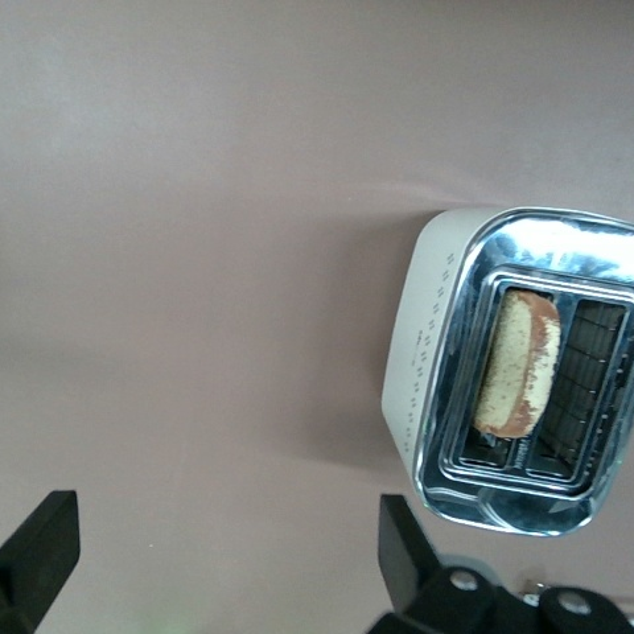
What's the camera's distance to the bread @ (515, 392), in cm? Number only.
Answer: 36.8
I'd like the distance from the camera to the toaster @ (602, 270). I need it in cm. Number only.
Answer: 35.6
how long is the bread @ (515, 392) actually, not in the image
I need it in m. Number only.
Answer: 0.108
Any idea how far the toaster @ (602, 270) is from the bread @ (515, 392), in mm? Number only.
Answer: 105
